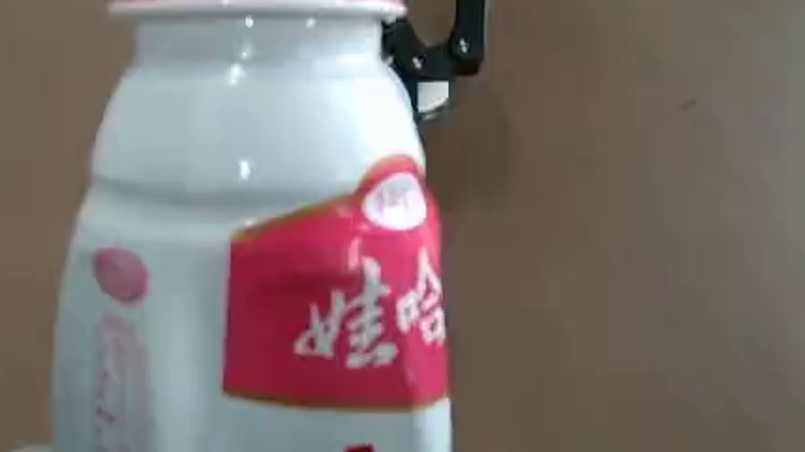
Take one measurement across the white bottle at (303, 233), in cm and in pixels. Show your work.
Physical span ≈ 4.6 cm
Edge pixels: (75, 233), (438, 233)
Apparent span = 438 − 75 = 363 px
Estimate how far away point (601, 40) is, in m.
0.375
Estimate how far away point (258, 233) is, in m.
0.082
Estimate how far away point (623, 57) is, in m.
0.367
